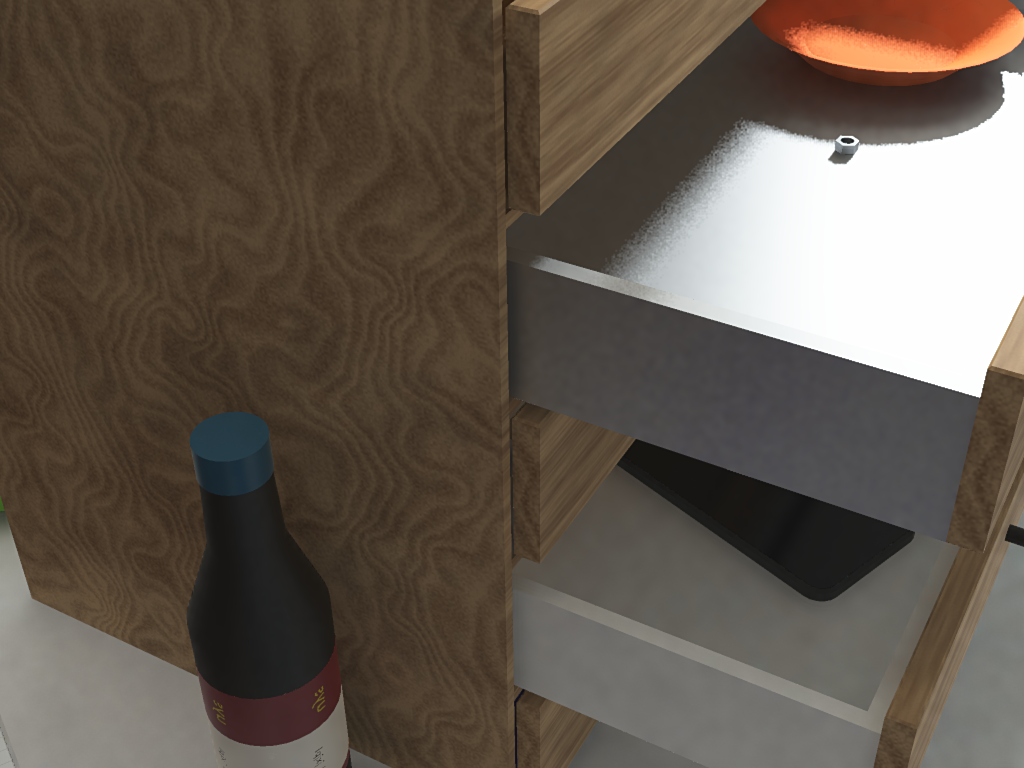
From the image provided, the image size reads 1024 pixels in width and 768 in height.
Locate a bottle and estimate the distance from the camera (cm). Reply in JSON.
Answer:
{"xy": [260, 614], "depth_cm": 56.8}

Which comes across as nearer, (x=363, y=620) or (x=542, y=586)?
(x=542, y=586)

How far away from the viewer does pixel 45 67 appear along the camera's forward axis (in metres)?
0.544

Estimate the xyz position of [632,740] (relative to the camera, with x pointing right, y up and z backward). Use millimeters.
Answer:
(60, -178, -710)

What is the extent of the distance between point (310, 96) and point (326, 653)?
24.1 cm

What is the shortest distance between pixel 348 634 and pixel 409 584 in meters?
0.062

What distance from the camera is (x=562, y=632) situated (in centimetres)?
59.1

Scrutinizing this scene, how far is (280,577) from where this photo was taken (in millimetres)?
568

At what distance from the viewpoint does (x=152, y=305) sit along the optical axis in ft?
1.942

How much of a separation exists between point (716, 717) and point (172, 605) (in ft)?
0.968

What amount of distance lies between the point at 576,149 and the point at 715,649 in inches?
10.33

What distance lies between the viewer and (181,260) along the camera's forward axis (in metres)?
0.566

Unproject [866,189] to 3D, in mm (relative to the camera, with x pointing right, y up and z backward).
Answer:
(161, 88, -644)

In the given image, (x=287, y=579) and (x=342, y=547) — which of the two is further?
(x=342, y=547)

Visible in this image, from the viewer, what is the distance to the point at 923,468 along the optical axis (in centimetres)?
45.4

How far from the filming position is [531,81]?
0.445 metres

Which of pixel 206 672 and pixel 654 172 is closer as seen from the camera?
pixel 206 672

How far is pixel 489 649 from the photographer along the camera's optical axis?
60.5 centimetres
